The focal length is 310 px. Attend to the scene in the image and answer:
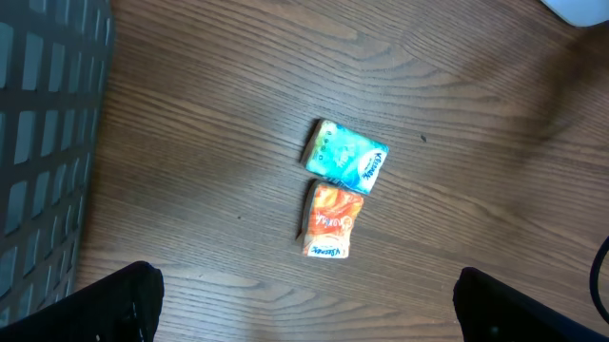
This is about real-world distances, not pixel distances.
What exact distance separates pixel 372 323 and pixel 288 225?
0.170m

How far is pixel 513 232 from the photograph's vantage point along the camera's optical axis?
0.394 metres

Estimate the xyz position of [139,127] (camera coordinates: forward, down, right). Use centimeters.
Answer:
(28.9, -4.2, -15.7)

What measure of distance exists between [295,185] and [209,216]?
93mm

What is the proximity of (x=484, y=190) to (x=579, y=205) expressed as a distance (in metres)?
0.152

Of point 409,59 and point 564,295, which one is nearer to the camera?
point 409,59

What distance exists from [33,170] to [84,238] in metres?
0.163

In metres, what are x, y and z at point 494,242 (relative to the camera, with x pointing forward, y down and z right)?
(0.391, 0.090, 0.240)

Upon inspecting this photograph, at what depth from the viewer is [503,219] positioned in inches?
15.24

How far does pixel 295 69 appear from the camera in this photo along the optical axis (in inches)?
12.02

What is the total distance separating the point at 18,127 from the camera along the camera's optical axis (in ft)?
0.474

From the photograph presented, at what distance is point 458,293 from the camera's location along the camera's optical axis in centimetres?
9.6

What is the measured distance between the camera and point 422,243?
371 mm

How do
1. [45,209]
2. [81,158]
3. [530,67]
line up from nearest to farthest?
[45,209] < [81,158] < [530,67]

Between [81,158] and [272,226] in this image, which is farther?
[272,226]

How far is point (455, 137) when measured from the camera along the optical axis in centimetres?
35.2

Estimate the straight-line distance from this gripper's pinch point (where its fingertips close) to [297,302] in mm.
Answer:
284

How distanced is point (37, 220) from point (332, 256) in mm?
238

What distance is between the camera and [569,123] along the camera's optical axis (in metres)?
0.379

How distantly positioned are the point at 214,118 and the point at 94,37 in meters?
0.111

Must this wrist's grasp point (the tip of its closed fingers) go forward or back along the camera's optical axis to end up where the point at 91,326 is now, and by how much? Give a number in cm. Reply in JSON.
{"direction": "back", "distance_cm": 2.7}

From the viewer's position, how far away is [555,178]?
1.281 feet

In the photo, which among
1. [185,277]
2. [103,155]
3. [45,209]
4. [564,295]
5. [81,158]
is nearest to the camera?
[45,209]

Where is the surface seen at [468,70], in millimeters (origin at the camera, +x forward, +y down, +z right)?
(340, -112, 180)

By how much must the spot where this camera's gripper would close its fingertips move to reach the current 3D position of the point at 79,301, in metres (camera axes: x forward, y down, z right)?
(-0.029, -0.006, -0.048)

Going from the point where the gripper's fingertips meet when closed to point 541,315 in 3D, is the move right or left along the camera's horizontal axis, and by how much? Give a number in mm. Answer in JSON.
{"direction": "right", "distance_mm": 51}

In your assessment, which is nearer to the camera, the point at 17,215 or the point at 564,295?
the point at 17,215
